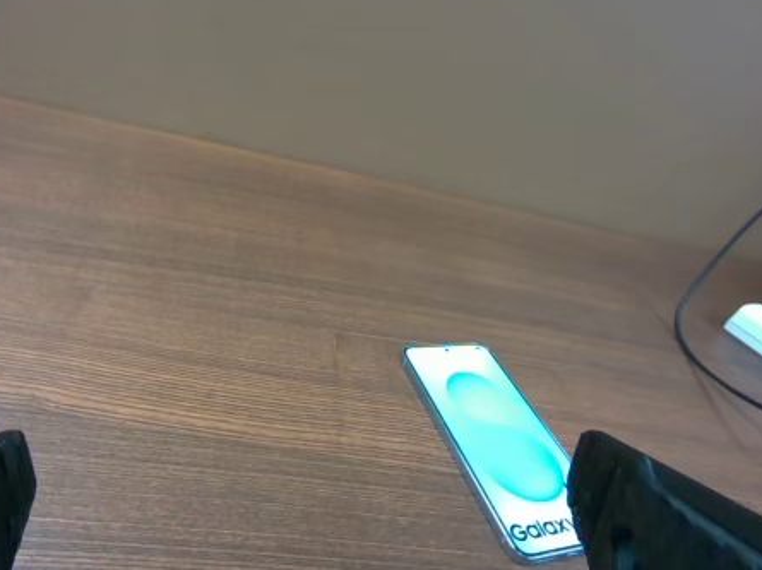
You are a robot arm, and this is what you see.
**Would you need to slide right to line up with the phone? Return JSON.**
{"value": true}

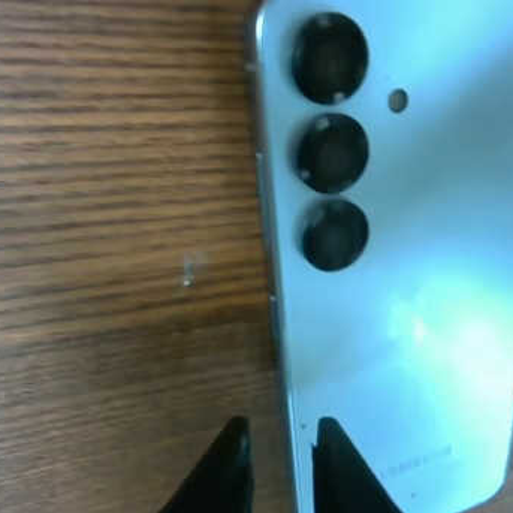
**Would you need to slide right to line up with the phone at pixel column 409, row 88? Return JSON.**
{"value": true}

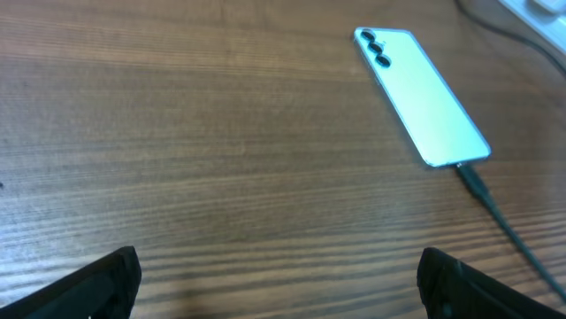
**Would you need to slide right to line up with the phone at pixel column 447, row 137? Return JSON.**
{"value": true}

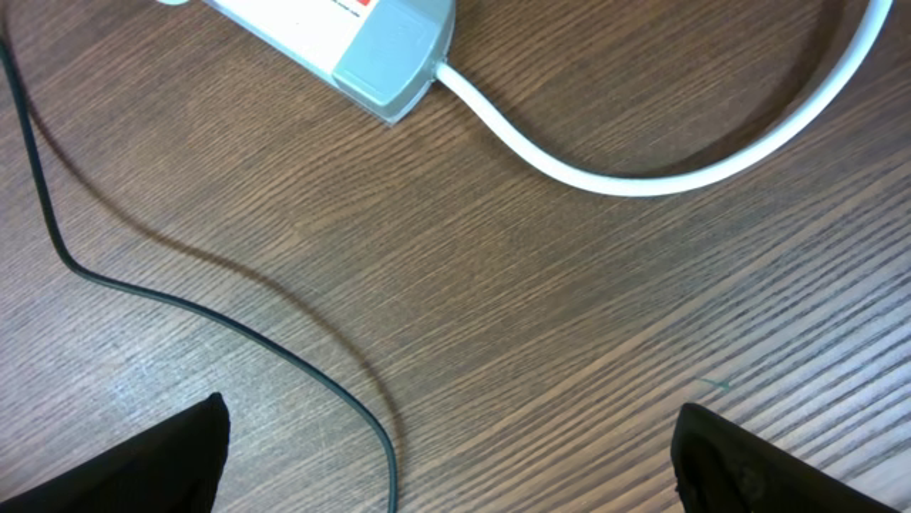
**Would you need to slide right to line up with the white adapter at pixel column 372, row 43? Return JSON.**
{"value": false}

